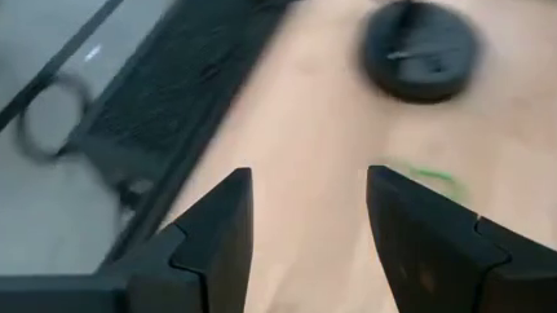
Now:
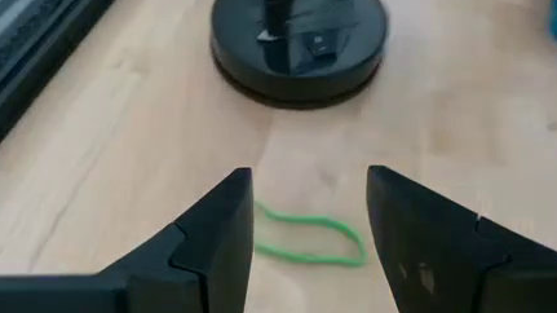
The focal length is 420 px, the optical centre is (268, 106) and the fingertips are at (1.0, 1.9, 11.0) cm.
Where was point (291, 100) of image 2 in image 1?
[412, 97]
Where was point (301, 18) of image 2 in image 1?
[419, 43]
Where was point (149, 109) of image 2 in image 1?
[318, 98]
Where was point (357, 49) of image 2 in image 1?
[458, 66]
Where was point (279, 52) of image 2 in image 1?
[404, 65]
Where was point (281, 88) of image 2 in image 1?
[404, 89]
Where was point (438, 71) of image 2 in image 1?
[519, 83]
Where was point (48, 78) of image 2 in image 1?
[244, 79]
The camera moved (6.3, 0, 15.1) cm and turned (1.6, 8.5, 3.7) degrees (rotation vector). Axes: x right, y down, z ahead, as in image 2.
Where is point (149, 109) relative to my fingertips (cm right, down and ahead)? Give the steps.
Match in image 1: (318, 98)
Lens distortion: small
With the camera's turn undone = (318, 98) rotated by (-1.6, -8.5, -3.7) degrees = (255, 109)
Shift in x = 255 - 149 = 106 px
Pixels from centre = 255 - 268 = -13 px
Depth = (focal length * move right - pixels from centre * move ahead) / shift = (420 * 6.3 - (-13) * 15.1) / 106 = (2646 - (-196.3)) / 106 = 2842.3 / 106 = 26.8 cm
Right of the camera = (x - centre x) * depth / focal length = (149 - 268) * 26.8 / 420 = -7.6 cm
Down from the camera = (y - centre y) * depth / focal length = (109 - 106) * 26.8 / 420 = 0.2 cm
Offset = (right, down, depth) - fingertips = (-7.6, 0.2, 26.8) - (1.0, 1.9, 11.0) = (-8.6, -1.7, 15.8) cm
Between the fingers? no
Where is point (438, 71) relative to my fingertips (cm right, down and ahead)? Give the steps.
Match in image 1: (519, 83)
Lens distortion: small, but there's too little parallax to triangulate reliably
Estimated depth ~ 29.3 cm
Right of the camera = (x - centre x) * depth / focal length = (438 - 268) * 29.3 / 420 = 11.9 cm
Down from the camera = (y - centre y) * depth / focal length = (71 - 106) * 29.3 / 420 = -2.4 cm
Offset = (right, down, depth) - fingertips = (11.9, -2.4, 29.3) - (1.0, 1.9, 11.0) = (10.9, -4.3, 18.3) cm
Between the fingers? no
